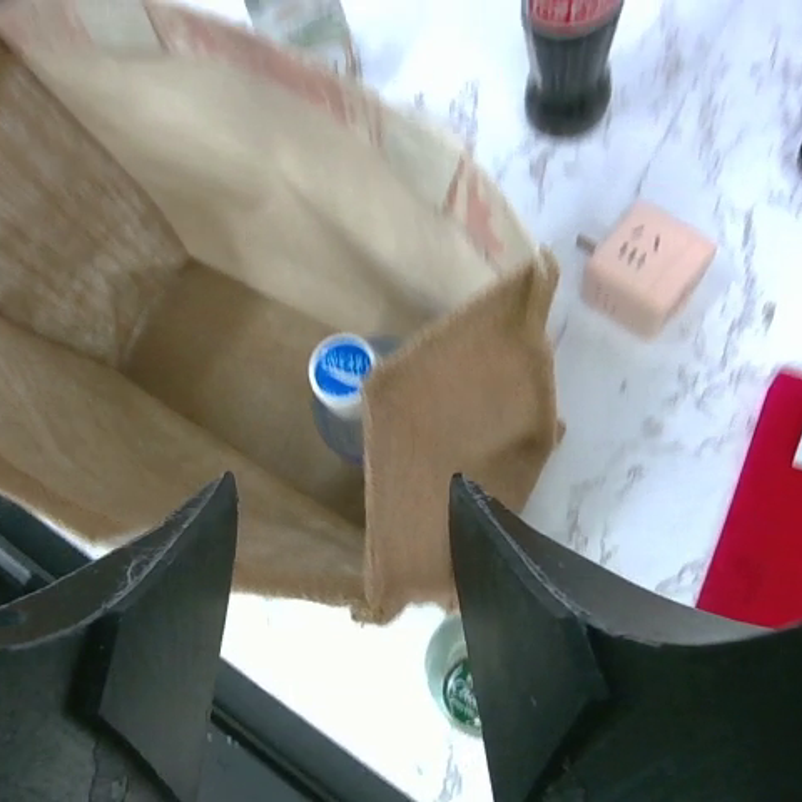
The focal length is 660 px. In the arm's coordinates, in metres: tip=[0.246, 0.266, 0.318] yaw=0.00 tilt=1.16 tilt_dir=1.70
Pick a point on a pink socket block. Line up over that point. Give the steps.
Pink socket block: pixel (640, 276)
Going straight down, the gripper lands at: (413, 526)
Offset right in the image ~ 0.113 m
Offset up in the image ~ 0.158 m
Image right, in the arm's axes = (cos(yaw), sin(yaw)) = (cos(0.00), sin(0.00)) = (1.000, 0.000)
Image up, in the arm's axes = (-sin(yaw), cos(yaw)) = (0.000, 1.000)
Move = offset right * image right + offset up * image up = 0.113 * (1.000, 0.000) + 0.158 * (0.000, 1.000) = (0.113, 0.158) m
New position = tip + move = (0.246, 0.266) + (0.113, 0.158) = (0.359, 0.424) m
Length of the move = sqrt(0.113**2 + 0.158**2) = 0.194 m
Lined up to begin with (within 0.02 m)? 0.194 >= 0.02, so no
